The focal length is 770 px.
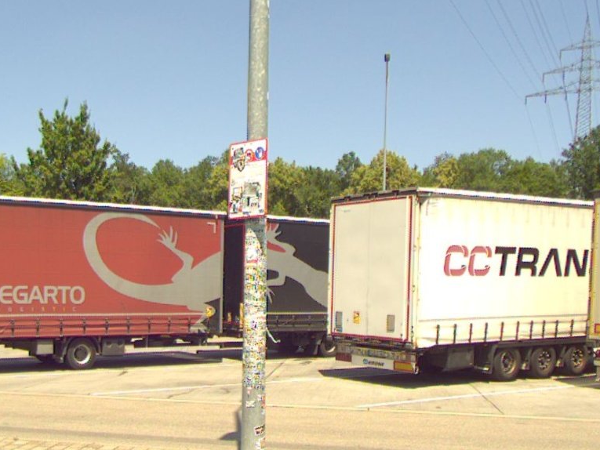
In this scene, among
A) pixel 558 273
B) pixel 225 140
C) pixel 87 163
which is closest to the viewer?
pixel 225 140

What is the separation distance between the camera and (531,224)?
19159mm

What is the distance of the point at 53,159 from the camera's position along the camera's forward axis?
42480mm

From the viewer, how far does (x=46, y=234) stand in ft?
58.6

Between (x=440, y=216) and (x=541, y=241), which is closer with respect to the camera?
(x=440, y=216)

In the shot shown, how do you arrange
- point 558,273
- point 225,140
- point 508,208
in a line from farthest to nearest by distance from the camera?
point 558,273
point 508,208
point 225,140

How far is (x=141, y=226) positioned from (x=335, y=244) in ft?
16.6

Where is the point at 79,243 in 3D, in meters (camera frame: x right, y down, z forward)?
(-5.40, 0.38, 18.43)

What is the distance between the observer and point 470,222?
58.4ft

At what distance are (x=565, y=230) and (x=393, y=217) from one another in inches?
209

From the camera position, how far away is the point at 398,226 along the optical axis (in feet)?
55.1

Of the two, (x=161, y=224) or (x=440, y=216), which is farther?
(x=161, y=224)

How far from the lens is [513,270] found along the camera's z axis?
61.5ft

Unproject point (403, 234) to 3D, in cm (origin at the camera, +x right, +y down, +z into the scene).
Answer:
(198, 22, 1630)

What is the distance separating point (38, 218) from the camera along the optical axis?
1773 cm

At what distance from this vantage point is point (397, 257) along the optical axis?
16748mm

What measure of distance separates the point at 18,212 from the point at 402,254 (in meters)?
8.68

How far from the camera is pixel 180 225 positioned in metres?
20.4

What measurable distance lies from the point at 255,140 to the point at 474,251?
12.1 meters

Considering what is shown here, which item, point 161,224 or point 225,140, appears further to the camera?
point 161,224

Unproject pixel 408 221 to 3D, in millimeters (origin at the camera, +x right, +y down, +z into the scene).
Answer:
(2113, -26, 16634)

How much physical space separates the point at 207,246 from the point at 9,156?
90.9 ft

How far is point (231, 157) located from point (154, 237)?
13.6 meters
